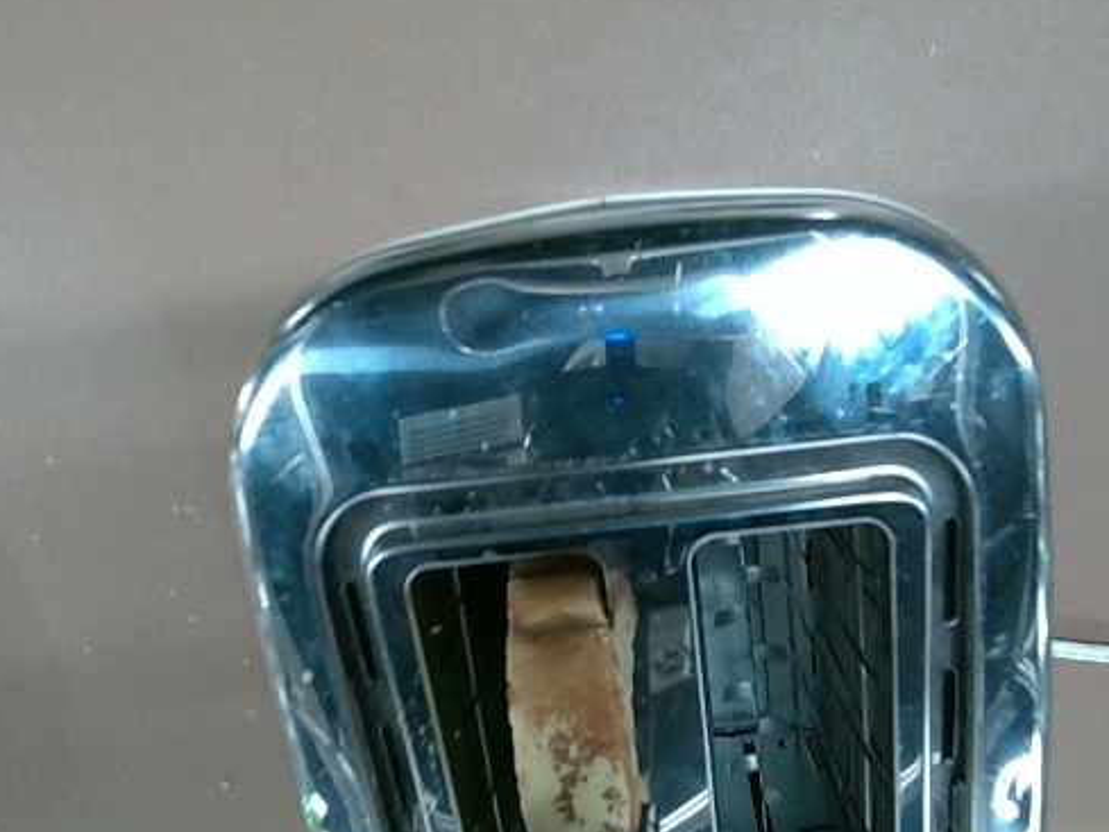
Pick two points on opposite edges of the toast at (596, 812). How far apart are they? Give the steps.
Physical size ~ 1.8 cm
Edges: (521, 816), (639, 810)
Size in the image = sqrt((639 - 521)**2 + (816 - 810)**2) = 118 px
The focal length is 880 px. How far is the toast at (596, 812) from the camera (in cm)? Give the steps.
Depth = focal length * physical size / size in the image = 880 * 1.8 / 118 = 13.4 cm
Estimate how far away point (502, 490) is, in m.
0.152
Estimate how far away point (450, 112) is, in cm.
29.9
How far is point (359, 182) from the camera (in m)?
0.306
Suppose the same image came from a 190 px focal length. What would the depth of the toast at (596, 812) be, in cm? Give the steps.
Depth = focal length * physical size / size in the image = 190 * 1.8 / 118 = 2.9 cm
